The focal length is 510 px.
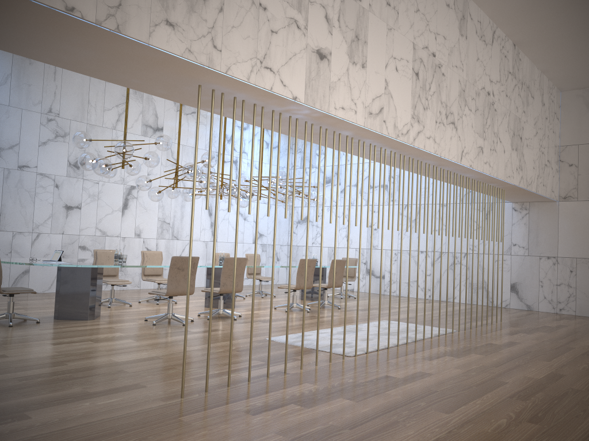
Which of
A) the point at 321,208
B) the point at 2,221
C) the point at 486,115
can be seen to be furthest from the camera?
the point at 321,208

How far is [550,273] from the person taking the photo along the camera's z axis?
11.4 meters

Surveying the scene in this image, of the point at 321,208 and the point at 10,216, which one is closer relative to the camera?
the point at 10,216

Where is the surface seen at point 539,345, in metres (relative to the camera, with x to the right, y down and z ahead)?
(3.38, 1.73, 7.04)

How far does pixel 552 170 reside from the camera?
11.0m

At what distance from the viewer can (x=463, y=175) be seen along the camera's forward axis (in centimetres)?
834

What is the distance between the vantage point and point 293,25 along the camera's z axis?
450 centimetres

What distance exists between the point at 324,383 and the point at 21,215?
27.5ft

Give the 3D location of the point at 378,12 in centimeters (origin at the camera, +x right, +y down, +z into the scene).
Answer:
(92, -228, 559)

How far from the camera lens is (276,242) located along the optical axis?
1615 cm

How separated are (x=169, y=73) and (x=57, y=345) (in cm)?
342

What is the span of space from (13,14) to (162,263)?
5.54m

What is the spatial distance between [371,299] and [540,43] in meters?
6.68

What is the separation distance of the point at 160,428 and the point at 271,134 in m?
2.64

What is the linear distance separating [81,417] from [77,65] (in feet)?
8.35

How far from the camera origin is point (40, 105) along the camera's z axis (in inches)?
419

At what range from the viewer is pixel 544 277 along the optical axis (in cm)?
1151

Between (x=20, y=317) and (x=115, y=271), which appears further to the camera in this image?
(x=115, y=271)

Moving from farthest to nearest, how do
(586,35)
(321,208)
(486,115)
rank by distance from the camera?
(321,208) → (586,35) → (486,115)

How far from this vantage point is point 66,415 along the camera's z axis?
11.2 feet

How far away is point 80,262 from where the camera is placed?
24.1 feet

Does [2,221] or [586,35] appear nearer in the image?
[586,35]

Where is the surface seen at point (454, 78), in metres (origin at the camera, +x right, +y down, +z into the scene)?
(2.24, -1.99, 7.12)
